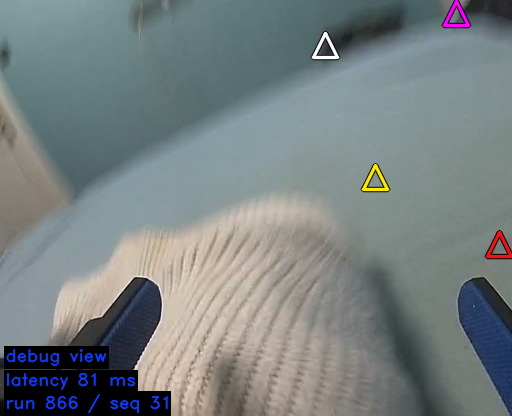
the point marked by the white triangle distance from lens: 153 centimetres
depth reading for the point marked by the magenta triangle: 135 centimetres
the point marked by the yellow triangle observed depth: 33 centimetres
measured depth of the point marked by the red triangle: 20 centimetres
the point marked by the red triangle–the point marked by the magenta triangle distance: 174 centimetres
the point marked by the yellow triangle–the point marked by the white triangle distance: 143 centimetres
